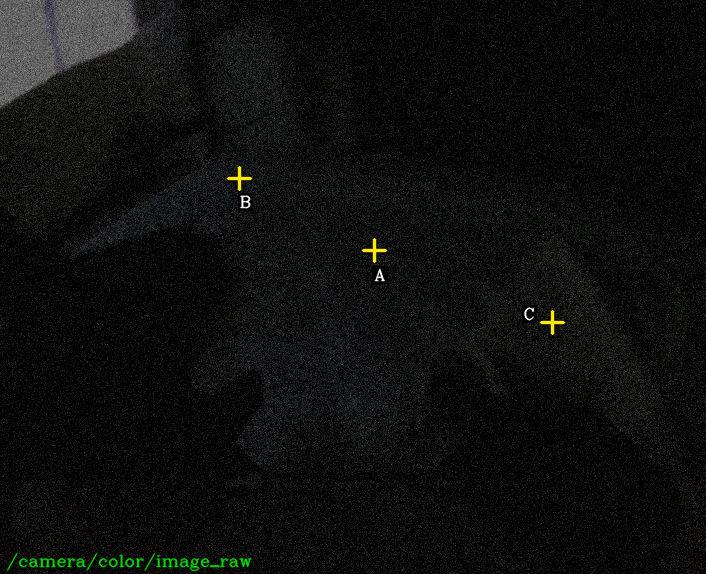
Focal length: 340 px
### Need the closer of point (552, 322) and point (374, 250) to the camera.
point (552, 322)

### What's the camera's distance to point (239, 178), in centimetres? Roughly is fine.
49

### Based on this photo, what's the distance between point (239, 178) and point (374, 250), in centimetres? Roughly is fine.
31

